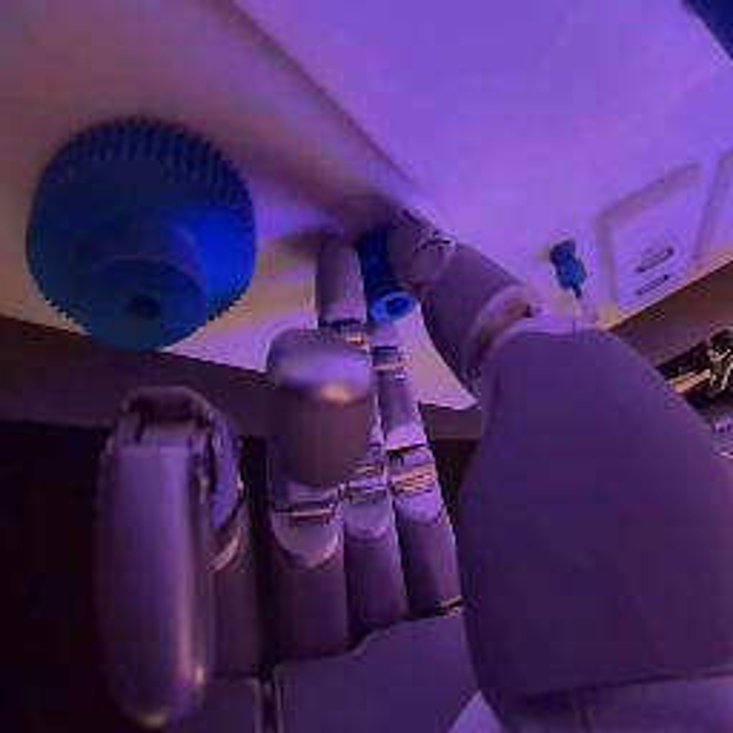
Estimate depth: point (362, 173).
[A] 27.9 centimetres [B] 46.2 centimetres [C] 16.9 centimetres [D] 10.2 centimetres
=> [D]
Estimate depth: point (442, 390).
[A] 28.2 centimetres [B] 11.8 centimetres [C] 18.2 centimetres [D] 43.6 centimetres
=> [A]
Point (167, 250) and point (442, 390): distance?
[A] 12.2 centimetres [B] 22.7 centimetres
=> [B]
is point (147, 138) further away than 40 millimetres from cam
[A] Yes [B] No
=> [A]
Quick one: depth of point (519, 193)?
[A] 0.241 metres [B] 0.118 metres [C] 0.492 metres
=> [B]
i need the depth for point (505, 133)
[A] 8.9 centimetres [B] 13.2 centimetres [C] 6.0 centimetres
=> [A]
